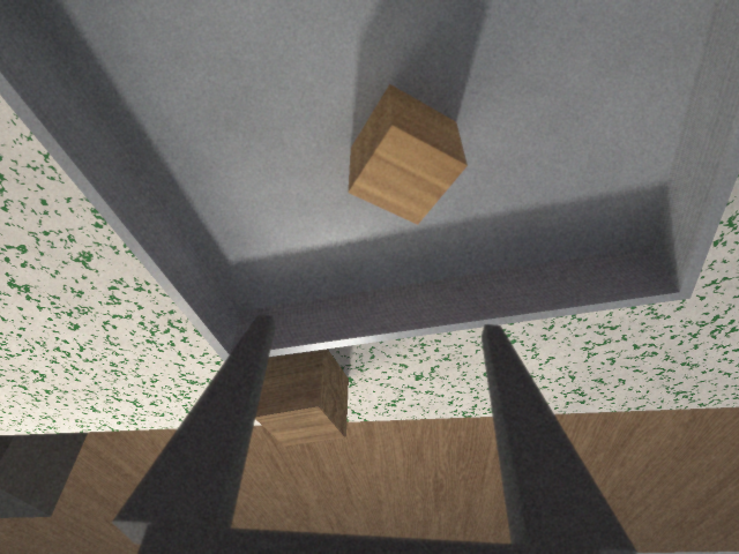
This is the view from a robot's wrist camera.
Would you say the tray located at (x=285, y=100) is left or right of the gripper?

left

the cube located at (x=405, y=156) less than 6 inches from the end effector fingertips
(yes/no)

yes

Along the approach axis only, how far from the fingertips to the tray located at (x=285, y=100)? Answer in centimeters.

about 8.3 centimeters

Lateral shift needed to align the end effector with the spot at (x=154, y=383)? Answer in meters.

left 0.158 meters

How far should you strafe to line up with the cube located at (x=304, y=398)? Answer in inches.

left 1.6 inches

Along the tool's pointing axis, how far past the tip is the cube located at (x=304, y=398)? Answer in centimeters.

about 5.5 centimeters

